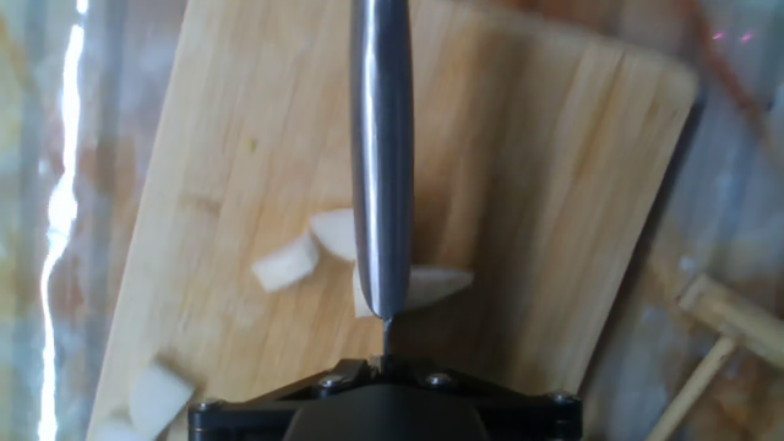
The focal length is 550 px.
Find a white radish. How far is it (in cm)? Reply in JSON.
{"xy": [287, 265], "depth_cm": 25.5}
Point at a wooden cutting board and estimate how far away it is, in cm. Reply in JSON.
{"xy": [554, 105], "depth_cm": 25.8}
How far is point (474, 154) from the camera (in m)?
0.263
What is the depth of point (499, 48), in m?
0.255
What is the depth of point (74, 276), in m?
0.295
